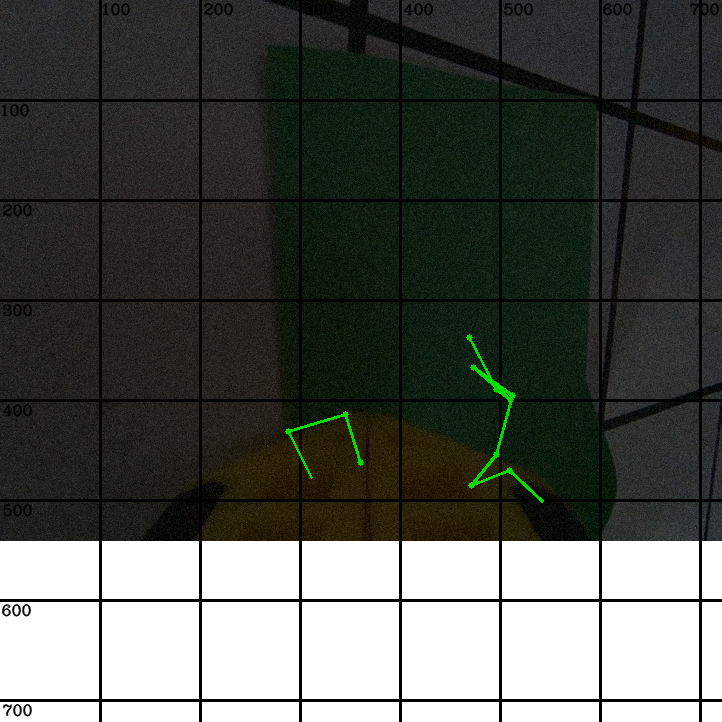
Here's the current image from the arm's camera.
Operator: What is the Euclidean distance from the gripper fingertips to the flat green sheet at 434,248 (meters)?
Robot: Estimated at 0.043 meters.
